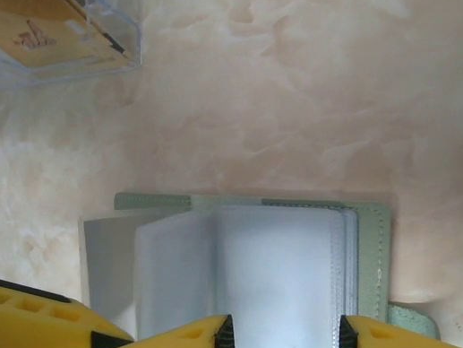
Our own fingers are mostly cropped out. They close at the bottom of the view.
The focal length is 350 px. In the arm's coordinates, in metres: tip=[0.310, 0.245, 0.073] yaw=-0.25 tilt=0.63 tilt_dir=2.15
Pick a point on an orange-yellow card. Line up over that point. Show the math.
Orange-yellow card: pixel (42, 21)
Spot straight below the gripper: (351, 281)
Offset right in the picture: about -0.152 m
Offset up in the picture: about 0.124 m
Picture right, in the arm's axes = (cos(yaw), sin(yaw)) = (cos(-0.25), sin(-0.25)) = (0.969, -0.247)
Picture up, in the arm's axes = (-sin(yaw), cos(yaw)) = (0.247, 0.969)
Move = offset right * picture right + offset up * picture up = -0.152 * (0.969, -0.247) + 0.124 * (0.247, 0.969) = (-0.117, 0.158) m
New position = tip + move = (0.310, 0.245) + (-0.117, 0.158) = (0.193, 0.403) m
Distance to move = sqrt((-0.117)^2 + 0.158^2) = 0.197 m
Lined up before moving (within 0.02 m)? 0.197 >= 0.02, so no
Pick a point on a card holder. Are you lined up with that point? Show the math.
Card holder: pixel (373, 249)
Spot straight below the gripper: (351, 281)
Offset right in the picture: about 0.009 m
Offset up in the picture: about 0.014 m
Picture right, in the arm's axes = (cos(yaw), sin(yaw)) = (cos(-0.25), sin(-0.25)) = (0.969, -0.247)
Picture up, in the arm's axes = (-sin(yaw), cos(yaw)) = (0.247, 0.969)
Move = offset right * picture right + offset up * picture up = 0.009 * (0.969, -0.247) + 0.014 * (0.247, 0.969) = (0.012, 0.011) m
New position = tip + move = (0.310, 0.245) + (0.012, 0.011) = (0.322, 0.256) m
Distance to move = sqrt(0.012^2 + 0.011^2) = 0.016 m
Lined up (within 0.02 m)? 0.016 < 0.02, so yes
